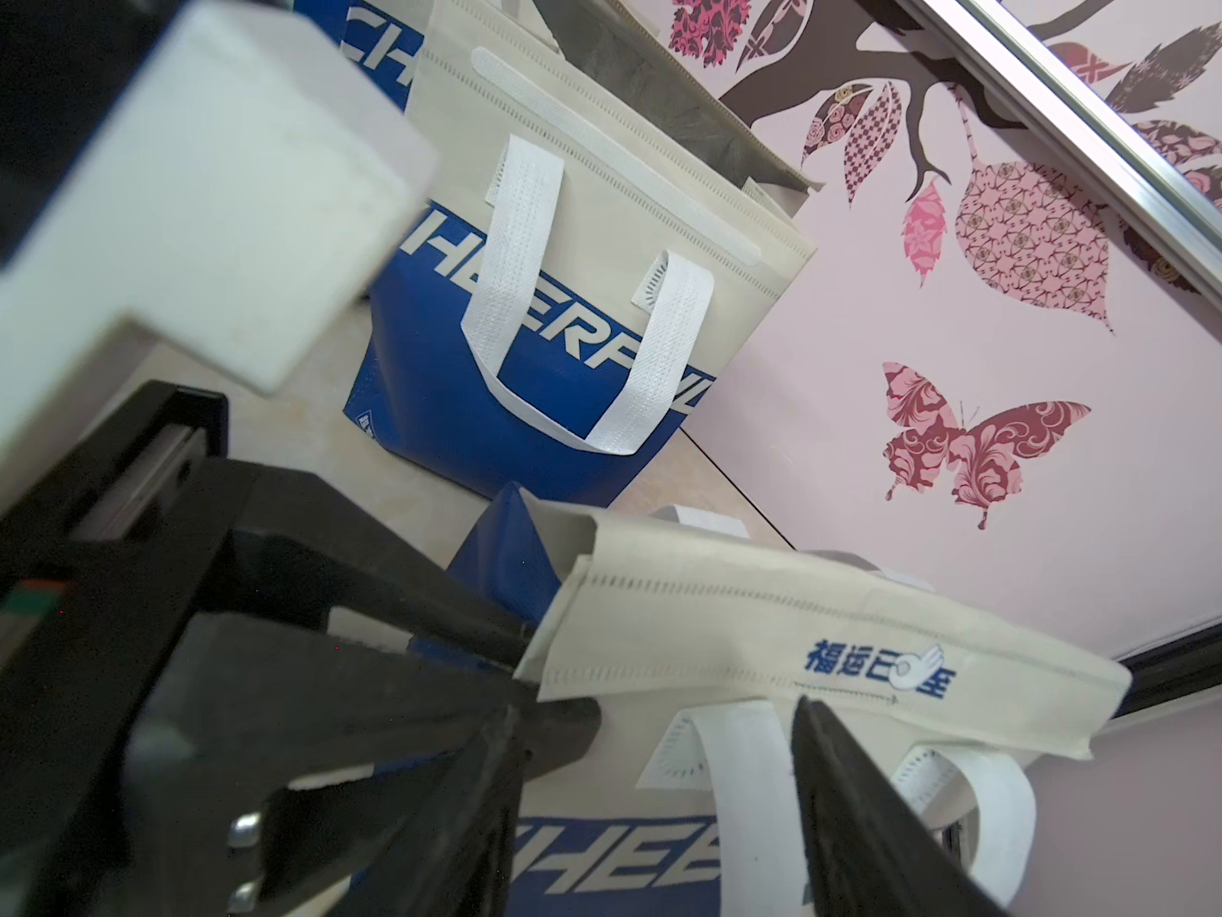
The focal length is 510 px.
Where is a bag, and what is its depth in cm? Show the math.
Pixel: (570, 294)
Endpoints: (417, 462), (601, 86)
Size in pixels = sqrt((601 - 417)**2 + (462 - 86)**2) = 419 px
Physical size ~ 24.7 cm
Distance from the camera = focal length * physical size / size in pixels = 510 * 24.7 / 419 = 30.1 cm
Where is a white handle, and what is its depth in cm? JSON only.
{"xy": [530, 173], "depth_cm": 23.4}
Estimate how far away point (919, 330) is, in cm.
50.7
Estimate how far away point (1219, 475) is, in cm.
44.7
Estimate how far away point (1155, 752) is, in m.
0.466
